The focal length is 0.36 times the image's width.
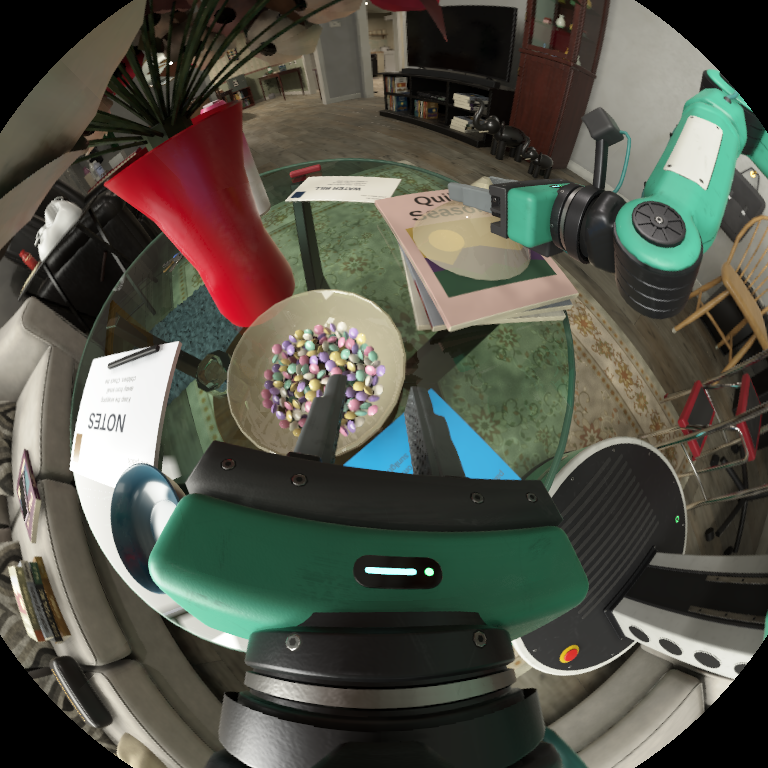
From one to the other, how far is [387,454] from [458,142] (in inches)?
97.94

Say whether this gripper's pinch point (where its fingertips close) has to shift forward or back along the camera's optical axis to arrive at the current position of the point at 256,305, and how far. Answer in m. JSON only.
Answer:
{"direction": "forward", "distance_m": 0.115}

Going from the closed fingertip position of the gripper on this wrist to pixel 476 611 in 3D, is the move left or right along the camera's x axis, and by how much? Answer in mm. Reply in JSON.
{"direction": "right", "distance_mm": 23}

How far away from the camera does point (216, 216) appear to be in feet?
0.570

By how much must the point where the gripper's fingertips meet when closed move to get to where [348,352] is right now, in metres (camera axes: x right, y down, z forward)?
(-0.030, -0.037, 0.097)

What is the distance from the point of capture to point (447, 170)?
1337 mm

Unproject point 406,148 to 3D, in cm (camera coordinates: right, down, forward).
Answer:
(16.5, -173.0, 151.0)

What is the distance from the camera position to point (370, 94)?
8.389 ft

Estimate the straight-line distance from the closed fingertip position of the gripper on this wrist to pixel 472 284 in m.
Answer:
0.192

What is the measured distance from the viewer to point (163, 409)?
0.880 feet

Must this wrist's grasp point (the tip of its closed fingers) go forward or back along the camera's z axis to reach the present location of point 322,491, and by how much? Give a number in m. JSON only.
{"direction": "back", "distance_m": 0.099}

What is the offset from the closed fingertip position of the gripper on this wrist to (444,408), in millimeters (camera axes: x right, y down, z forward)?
(61, 16, 89)

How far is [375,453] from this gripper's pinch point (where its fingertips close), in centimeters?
9.5

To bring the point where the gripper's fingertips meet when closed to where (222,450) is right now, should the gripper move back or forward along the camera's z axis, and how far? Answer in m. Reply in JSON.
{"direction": "back", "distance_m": 0.095}

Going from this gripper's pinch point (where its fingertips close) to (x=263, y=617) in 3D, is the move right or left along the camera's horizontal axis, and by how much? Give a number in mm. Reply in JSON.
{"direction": "left", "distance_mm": 18}

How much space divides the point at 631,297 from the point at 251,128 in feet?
15.389

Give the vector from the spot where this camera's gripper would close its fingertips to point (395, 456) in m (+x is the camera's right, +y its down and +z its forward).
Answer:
(0.014, 0.058, 0.075)

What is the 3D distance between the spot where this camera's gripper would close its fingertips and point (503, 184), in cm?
20.3

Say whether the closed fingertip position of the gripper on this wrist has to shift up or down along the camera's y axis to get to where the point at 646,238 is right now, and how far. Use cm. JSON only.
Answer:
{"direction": "up", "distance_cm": 9.4}

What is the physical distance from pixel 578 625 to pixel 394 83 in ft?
12.203
